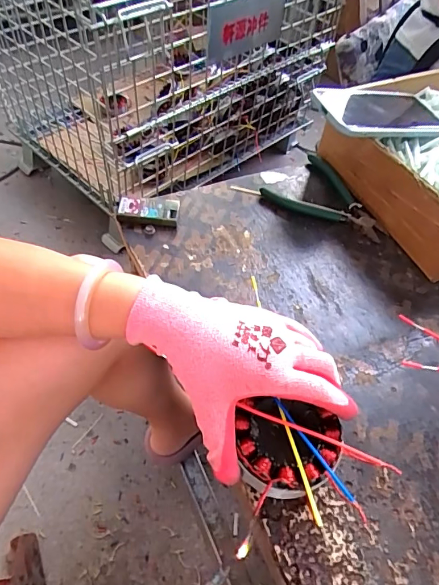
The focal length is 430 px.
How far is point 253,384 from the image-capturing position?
1.003ft

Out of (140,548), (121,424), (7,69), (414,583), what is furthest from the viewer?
(7,69)

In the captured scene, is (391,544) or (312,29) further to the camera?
(312,29)

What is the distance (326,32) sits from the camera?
1.234m

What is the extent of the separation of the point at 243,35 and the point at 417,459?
98.2 cm

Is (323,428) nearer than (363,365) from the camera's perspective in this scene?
Yes

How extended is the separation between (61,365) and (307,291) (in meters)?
0.250

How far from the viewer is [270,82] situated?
1.204m

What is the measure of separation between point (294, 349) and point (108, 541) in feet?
2.228

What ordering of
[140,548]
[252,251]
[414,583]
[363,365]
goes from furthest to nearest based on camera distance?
[140,548]
[252,251]
[363,365]
[414,583]

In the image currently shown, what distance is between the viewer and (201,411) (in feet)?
1.018

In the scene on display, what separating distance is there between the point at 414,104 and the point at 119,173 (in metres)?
0.667

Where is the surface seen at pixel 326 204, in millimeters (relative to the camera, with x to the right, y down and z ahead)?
(130, -107, 528)

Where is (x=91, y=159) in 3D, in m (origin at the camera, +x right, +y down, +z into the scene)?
(-0.328, -0.342, 1.114)

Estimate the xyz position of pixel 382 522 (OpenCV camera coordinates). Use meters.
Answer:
(0.125, 0.175, 0.331)

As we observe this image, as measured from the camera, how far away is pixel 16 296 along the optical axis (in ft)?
1.044

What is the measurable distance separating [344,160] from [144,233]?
27.7 cm

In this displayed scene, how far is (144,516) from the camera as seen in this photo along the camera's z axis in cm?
82.5

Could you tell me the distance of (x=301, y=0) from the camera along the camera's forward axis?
112.3cm

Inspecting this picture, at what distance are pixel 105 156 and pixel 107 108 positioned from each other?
0.342ft

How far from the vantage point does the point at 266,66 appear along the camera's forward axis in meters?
1.159

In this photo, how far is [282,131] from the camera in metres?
1.421

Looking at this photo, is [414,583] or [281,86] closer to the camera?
[414,583]
